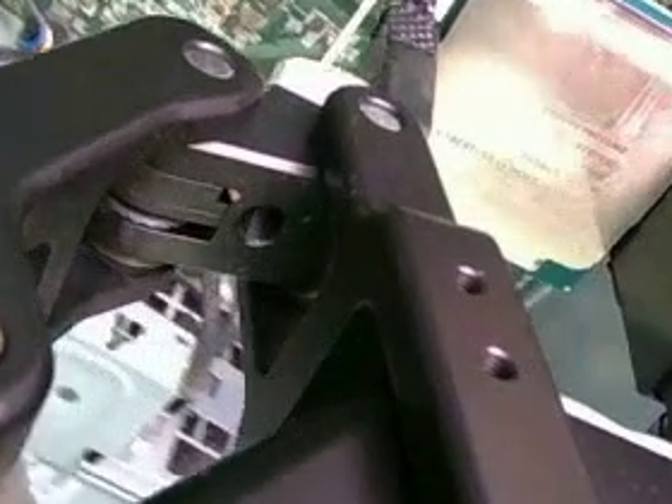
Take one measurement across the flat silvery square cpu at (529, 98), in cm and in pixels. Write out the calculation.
True size ~ 4.2 cm
Opposite edges: (440, 44), (667, 183)
Size in pixels = sqrt((667 - 440)**2 + (183 - 44)**2) = 266 px
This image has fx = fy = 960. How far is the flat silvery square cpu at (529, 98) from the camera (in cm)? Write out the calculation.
Depth = focal length * true size / size in pixels = 960 * 4.2 / 266 = 15.2 cm
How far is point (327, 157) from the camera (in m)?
0.10
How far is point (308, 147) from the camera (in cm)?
10.8
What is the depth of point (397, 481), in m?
0.07
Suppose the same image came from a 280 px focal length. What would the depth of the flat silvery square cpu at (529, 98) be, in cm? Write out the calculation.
Depth = focal length * true size / size in pixels = 280 * 4.2 / 266 = 4.4 cm
